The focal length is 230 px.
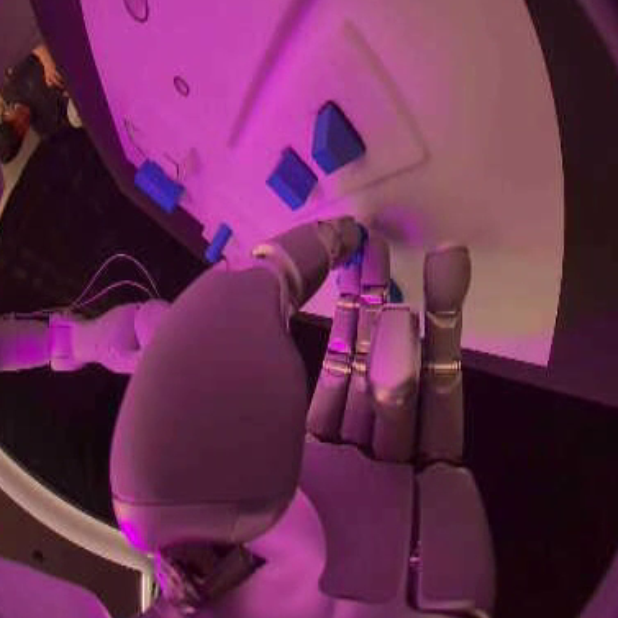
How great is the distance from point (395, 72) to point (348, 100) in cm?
2.0

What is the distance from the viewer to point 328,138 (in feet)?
0.24

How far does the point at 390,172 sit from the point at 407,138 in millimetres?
16

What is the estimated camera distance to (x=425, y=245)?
0.12m

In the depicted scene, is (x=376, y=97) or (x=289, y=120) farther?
(x=289, y=120)

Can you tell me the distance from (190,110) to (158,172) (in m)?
0.14

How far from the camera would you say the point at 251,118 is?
10.4 centimetres

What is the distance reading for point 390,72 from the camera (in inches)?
2.30

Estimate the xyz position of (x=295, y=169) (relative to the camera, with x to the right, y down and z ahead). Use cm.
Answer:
(-0.6, -5.6, 10.4)

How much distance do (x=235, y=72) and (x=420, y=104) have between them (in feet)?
0.26

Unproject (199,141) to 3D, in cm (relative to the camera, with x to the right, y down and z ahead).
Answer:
(-8.5, -10.6, 14.3)

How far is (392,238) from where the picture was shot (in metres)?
0.13

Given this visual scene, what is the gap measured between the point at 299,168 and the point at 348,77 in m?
0.05

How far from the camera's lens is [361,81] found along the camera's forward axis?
6.3 cm

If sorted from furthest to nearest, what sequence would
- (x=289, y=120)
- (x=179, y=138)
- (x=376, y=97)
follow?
(x=179, y=138) → (x=289, y=120) → (x=376, y=97)

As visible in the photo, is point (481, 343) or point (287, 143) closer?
point (287, 143)

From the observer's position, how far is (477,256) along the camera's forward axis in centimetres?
9.9

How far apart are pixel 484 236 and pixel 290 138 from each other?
0.10 meters

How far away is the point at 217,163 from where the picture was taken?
157 mm

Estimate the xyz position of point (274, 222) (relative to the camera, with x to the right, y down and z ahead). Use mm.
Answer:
(-30, -61, 188)

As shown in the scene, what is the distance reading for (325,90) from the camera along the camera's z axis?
72mm

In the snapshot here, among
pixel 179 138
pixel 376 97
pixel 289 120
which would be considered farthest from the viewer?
pixel 179 138

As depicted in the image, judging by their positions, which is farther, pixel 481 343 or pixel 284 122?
pixel 481 343
